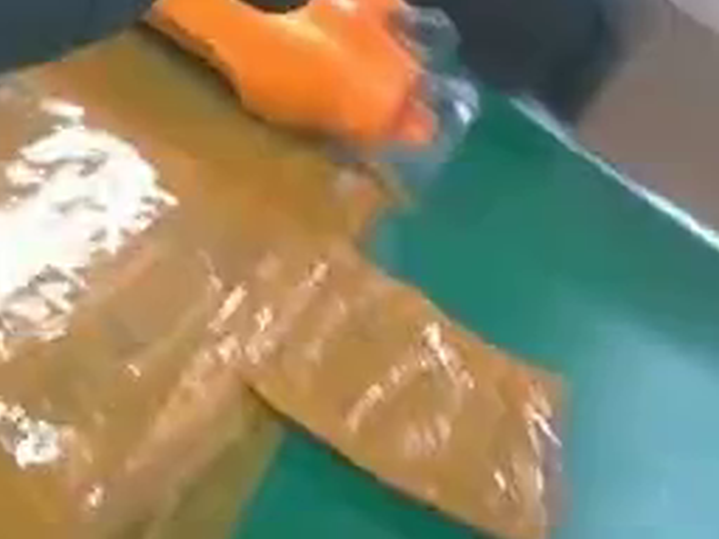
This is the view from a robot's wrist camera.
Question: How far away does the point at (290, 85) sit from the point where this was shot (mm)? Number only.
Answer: 559

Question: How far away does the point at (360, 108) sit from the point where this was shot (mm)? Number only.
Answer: 557

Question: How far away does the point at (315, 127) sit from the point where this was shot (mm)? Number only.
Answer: 577

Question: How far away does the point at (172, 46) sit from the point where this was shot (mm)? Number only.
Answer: 608

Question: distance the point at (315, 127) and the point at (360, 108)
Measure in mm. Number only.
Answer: 30

